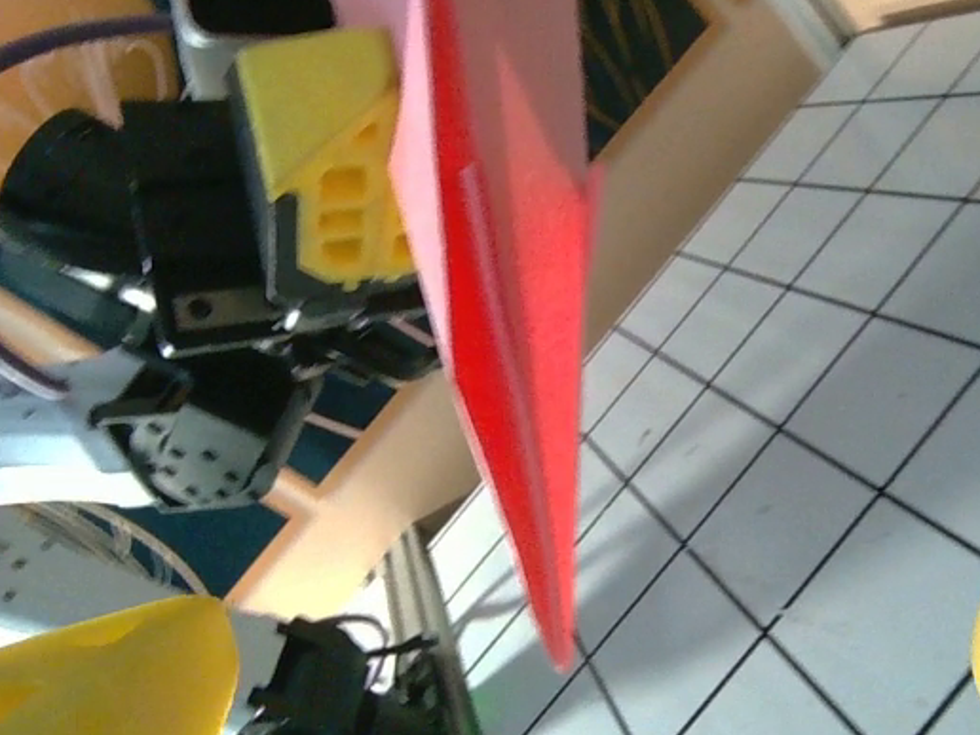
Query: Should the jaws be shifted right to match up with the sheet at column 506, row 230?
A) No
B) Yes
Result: A
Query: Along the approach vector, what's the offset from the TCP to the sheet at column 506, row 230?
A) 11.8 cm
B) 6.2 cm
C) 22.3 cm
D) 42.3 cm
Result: B
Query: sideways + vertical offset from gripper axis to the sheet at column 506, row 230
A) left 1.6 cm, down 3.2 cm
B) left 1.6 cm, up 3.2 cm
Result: B
